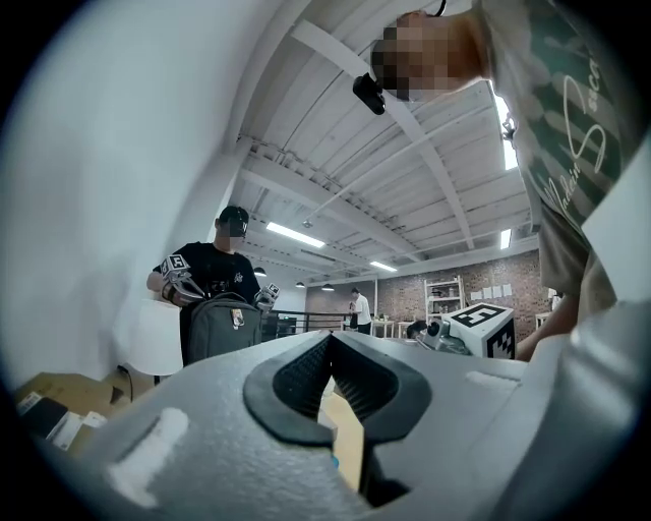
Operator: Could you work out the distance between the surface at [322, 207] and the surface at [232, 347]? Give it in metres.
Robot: 2.09
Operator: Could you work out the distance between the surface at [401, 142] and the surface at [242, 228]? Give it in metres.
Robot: 1.97
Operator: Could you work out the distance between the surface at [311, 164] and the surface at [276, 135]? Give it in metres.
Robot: 0.61
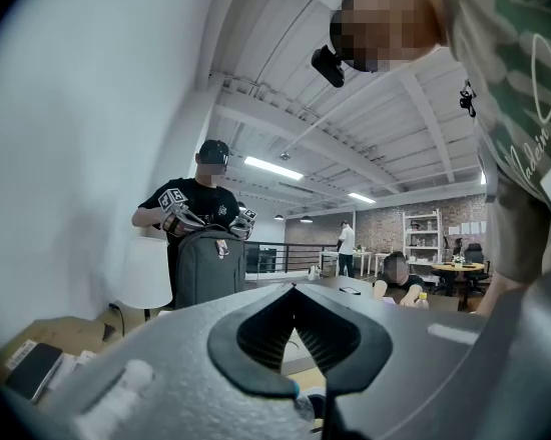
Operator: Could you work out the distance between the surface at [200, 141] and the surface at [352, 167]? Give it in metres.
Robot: 2.68
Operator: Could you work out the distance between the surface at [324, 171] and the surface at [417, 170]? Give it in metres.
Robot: 2.48
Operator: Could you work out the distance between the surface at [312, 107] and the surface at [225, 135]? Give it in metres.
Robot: 1.76
